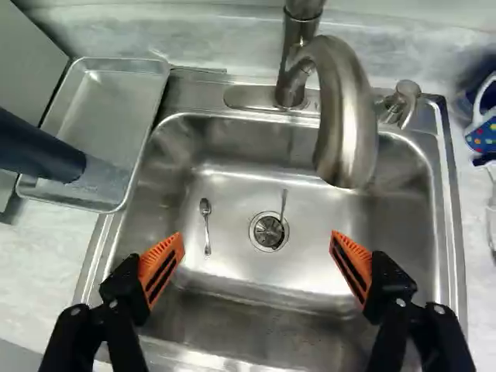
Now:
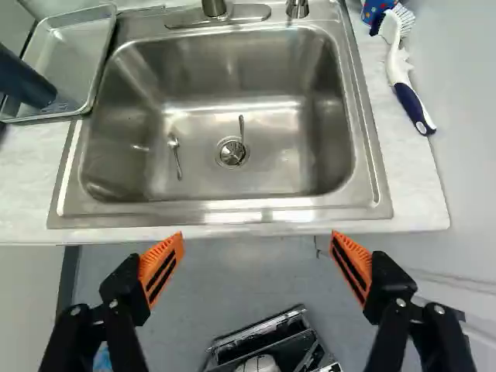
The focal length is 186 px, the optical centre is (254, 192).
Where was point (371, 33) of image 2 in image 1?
[475, 162]
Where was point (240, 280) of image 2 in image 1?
hidden
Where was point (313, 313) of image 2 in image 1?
out of view
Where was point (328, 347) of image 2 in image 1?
out of view
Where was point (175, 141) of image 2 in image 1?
[207, 207]
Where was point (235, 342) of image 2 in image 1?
out of view
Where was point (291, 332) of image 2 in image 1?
out of view
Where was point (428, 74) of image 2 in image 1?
out of view
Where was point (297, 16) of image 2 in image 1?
[386, 121]
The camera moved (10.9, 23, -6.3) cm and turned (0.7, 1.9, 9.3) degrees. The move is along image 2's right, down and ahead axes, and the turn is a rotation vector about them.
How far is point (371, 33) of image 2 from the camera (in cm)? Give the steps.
Same point in image 1: (475, 162)
Lens distortion: too large to triangulate
Depth ≈ 38.3 cm
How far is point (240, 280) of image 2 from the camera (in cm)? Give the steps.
Same point in image 1: hidden, so can't triangulate
Depth ≈ 108.0 cm
